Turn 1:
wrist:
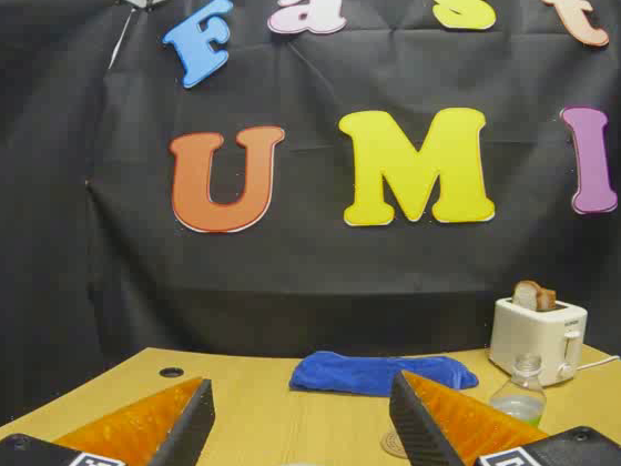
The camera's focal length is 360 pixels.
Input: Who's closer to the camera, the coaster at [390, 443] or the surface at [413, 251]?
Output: the coaster at [390, 443]
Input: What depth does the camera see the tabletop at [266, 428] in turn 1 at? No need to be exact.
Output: 46 cm
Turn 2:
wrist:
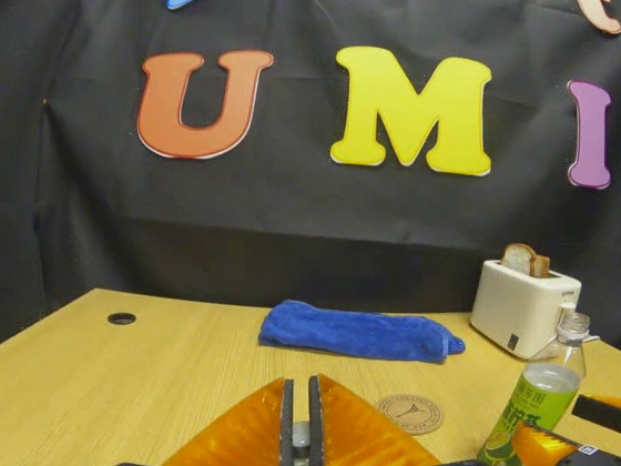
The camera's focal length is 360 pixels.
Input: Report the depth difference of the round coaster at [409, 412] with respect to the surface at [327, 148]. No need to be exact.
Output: -32 cm
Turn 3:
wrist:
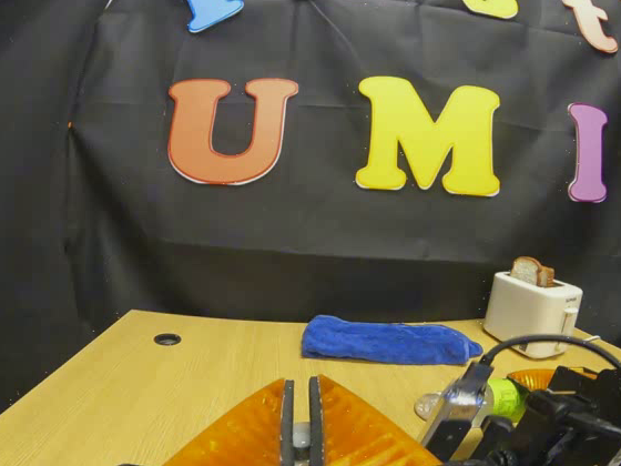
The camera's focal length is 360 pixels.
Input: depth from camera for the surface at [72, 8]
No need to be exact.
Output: 60 cm
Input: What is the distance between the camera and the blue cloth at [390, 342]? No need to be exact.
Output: 61 cm
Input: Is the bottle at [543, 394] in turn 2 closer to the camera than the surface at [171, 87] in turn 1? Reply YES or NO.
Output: YES
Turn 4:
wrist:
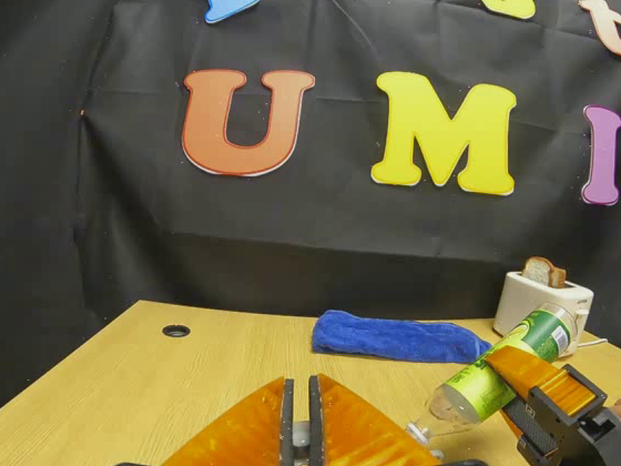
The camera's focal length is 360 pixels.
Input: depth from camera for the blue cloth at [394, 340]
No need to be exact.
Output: 60 cm
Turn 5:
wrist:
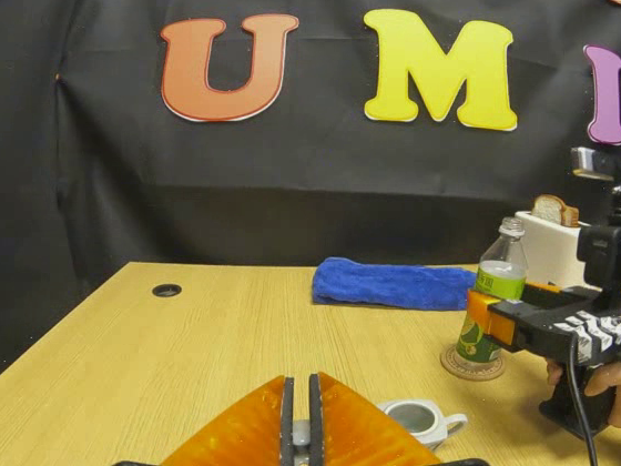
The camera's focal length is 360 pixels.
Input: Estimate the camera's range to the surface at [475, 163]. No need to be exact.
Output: 66 cm
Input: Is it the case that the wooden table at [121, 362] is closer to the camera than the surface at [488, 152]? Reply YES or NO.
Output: YES
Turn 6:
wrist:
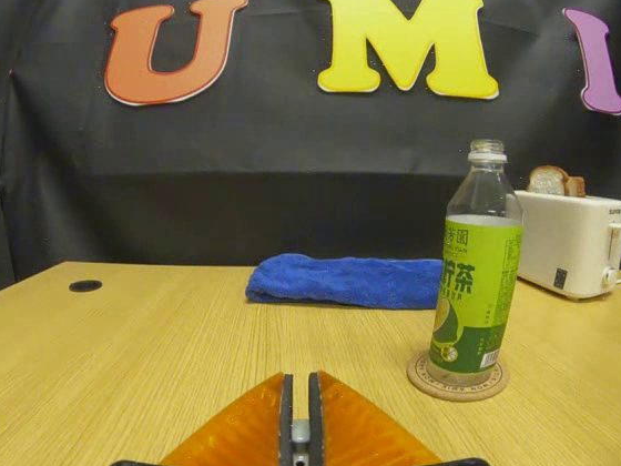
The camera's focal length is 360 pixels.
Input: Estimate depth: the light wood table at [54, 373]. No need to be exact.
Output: 22 cm
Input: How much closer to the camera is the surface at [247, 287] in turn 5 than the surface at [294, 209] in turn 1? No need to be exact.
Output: 17 cm
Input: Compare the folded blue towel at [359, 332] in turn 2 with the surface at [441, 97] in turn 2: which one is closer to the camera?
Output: the folded blue towel at [359, 332] in turn 2
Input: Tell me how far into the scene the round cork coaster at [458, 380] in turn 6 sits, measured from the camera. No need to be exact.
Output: 23 cm
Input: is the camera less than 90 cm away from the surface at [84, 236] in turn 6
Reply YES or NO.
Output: YES
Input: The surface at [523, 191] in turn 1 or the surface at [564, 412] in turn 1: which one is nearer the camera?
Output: the surface at [564, 412] in turn 1
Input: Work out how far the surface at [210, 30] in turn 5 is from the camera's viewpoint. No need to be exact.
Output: 65 cm
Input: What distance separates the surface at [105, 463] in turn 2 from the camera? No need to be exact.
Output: 22 cm
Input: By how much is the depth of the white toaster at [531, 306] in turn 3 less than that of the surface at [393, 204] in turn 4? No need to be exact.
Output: 17 cm
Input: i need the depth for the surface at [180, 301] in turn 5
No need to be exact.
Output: 55 cm
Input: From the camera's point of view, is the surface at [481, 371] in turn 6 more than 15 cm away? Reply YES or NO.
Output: YES
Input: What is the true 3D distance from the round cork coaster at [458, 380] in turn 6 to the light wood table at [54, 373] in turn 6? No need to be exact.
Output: 33 cm
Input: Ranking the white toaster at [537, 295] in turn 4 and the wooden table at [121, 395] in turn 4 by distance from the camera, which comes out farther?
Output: the white toaster
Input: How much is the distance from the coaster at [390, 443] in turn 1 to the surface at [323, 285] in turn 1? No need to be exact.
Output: 41 cm
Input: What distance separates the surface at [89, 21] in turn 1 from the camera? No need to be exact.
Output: 81 cm
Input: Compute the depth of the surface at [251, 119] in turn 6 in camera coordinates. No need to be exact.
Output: 57 cm
